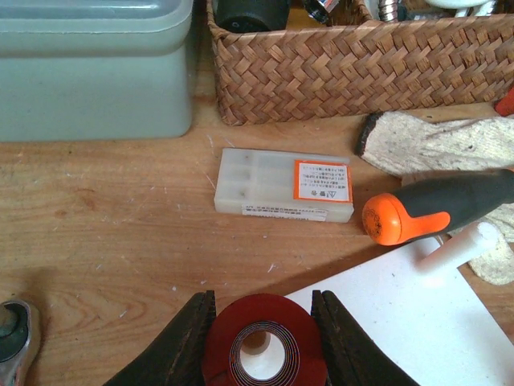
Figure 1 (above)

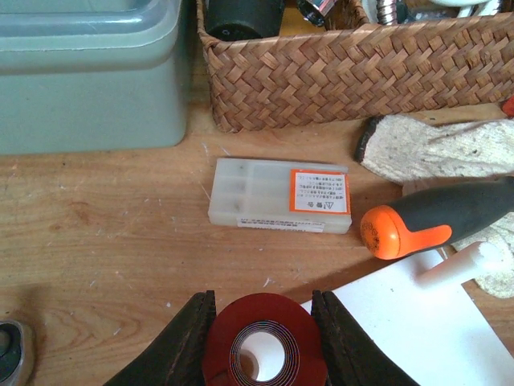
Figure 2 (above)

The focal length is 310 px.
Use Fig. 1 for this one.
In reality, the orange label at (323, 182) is 0.040m wide.
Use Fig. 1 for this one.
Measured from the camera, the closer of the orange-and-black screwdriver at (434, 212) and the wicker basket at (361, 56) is the orange-and-black screwdriver.
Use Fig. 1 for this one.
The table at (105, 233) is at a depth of 0.218m.
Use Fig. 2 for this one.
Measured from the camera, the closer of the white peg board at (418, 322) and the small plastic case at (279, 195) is the white peg board.
